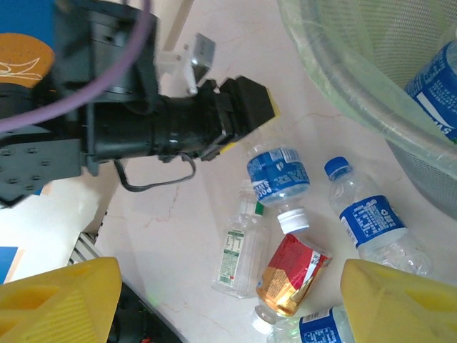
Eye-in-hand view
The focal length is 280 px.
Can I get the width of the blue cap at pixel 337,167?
Around 3.0 centimetres.

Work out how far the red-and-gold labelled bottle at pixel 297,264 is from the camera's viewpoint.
Around 32.6 centimetres.

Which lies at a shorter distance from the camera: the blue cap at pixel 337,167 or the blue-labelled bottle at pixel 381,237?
The blue-labelled bottle.

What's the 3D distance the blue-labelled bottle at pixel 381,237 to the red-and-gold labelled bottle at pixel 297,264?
Around 9.6 centimetres.

